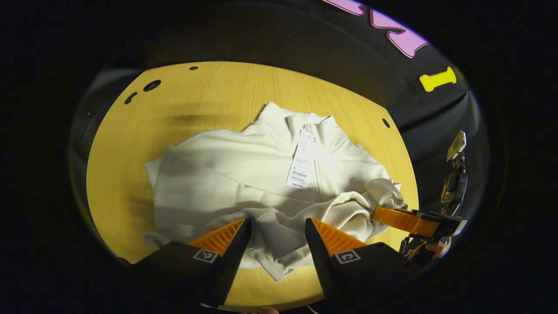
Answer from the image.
**Question:** Is the spot at pixel (330, 80) more distant from the camera than 70 centimetres?
**Answer:** Nope.

**Question:** Camera-to-spot at pixel (308, 195) range in centimeters? Number only.
**Answer:** 21.8

**Question:** Now find how far the spot at pixel (244, 210) is from the spot at pixel (330, 80). (Unit: centimeters) Number only.
**Answer:** 50.6

**Question:** The spot at pixel (239, 191) nearer to the lens than the spot at pixel (182, 87)?
**Answer:** Yep.

**Question:** Where along the depth axis is the spot at pixel (262, 174), counting from the camera in centimeters? Number only.
**Answer:** 20.7

**Question:** Please report the distance between the lens and the spot at pixel (215, 90). (Unit: centimeters) Number only.
**Answer:** 25.9

**Question:** Could you check if the spot at pixel (244, 210) is closer to the camera than 7.7 centimetres?
**Answer:** Nope.

**Question:** Give me the direct distance from the spot at pixel (215, 90) to the spot at pixel (308, 195). (Unit: centimeters) Number only.
**Answer:** 31.7

